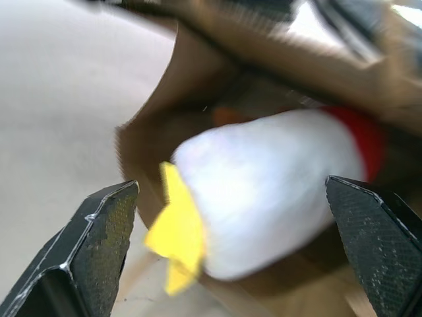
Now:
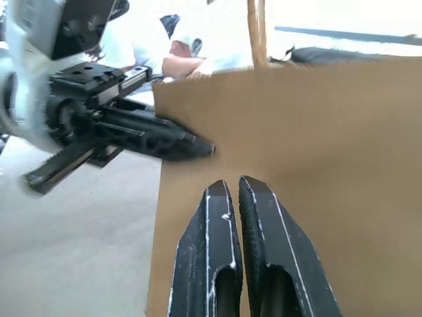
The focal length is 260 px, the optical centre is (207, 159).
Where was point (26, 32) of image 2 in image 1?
out of view
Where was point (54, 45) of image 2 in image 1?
out of view
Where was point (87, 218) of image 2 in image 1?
[33, 106]
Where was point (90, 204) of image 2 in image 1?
[41, 91]
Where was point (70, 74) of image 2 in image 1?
out of view
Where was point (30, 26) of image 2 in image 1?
out of view
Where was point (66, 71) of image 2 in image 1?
out of view
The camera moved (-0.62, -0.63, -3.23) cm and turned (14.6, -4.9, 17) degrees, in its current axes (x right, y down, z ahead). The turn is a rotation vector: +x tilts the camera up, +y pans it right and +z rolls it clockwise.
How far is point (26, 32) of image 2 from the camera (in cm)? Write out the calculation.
Match in image 1: out of view, so can't triangulate
Estimated depth ≈ 12.8 cm
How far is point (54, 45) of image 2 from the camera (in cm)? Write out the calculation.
Match in image 1: out of view, so can't triangulate
Estimated depth ≈ 13.0 cm
